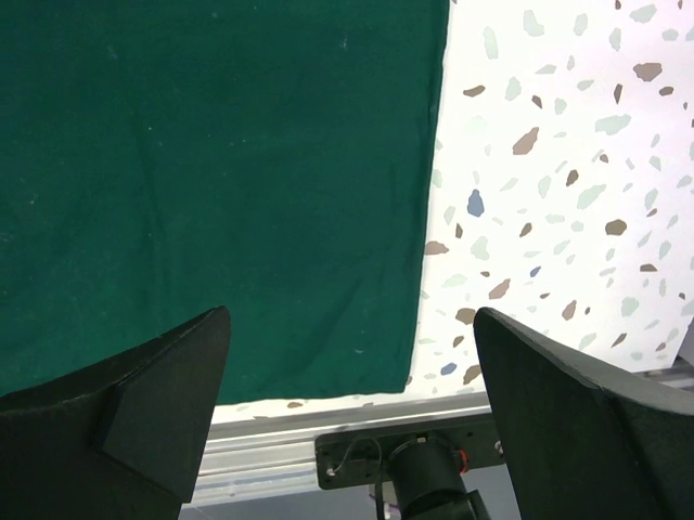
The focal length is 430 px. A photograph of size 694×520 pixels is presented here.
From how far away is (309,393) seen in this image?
1.215 feet

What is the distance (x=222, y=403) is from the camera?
36.0 centimetres

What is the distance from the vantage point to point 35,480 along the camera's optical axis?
0.201 feet

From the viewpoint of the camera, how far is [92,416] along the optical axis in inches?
2.85

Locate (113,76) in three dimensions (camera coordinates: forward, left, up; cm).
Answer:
(23.7, 13.6, 10.7)

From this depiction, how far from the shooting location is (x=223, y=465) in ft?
1.31

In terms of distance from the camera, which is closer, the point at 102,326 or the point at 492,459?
the point at 102,326

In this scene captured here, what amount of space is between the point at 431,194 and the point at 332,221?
0.07m

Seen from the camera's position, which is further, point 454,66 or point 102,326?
point 102,326

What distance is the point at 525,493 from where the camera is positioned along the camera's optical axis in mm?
107

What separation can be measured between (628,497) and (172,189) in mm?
273

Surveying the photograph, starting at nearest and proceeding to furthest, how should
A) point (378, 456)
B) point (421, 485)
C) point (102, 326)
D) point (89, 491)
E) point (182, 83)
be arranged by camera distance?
point (89, 491)
point (182, 83)
point (102, 326)
point (421, 485)
point (378, 456)

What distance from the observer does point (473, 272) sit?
0.34 metres

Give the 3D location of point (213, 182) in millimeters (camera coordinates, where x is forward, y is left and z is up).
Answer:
(273, 92, 54)

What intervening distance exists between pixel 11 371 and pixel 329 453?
10.45 inches

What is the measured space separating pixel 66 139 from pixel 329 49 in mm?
163

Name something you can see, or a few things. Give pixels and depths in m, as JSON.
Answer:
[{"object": "table", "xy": [542, 163], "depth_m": 0.305}]

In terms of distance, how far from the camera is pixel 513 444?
0.11 metres
